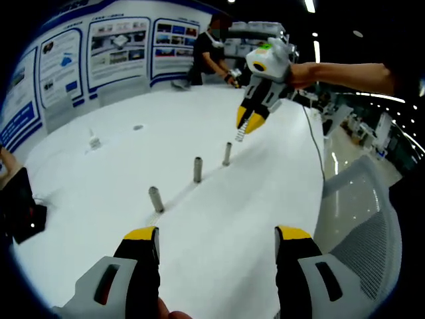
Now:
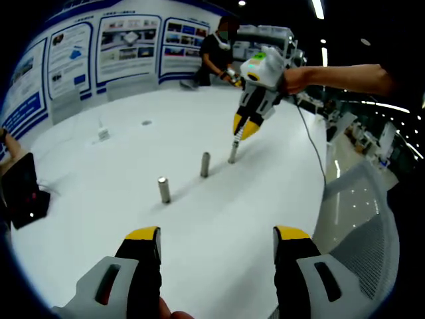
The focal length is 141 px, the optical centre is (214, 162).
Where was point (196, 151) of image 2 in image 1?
[188, 155]
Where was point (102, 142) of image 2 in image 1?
[95, 151]
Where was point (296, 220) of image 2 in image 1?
[296, 222]
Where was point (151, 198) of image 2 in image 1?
[144, 208]
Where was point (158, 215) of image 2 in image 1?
[152, 224]
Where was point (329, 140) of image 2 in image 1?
[325, 134]
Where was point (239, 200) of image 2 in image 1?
[235, 204]
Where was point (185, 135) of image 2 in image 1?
[177, 138]
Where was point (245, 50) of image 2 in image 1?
[236, 47]
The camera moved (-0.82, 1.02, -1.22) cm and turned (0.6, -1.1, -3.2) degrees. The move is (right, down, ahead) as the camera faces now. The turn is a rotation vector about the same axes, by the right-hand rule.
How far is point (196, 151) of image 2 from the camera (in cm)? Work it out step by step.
In image 1: (188, 155)
Lens distortion: small
Without the rotation = (188, 155) rotated by (-0.6, 1.1, 3.2) degrees = (191, 155)
Shift in x = 191 - 196 = -5 px, too small to triangulate
Depth by eye ≈ 36.3 cm
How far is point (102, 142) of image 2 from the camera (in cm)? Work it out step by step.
In image 1: (95, 151)
Lens distortion: too large to triangulate
Depth by eye ≈ 33.8 cm
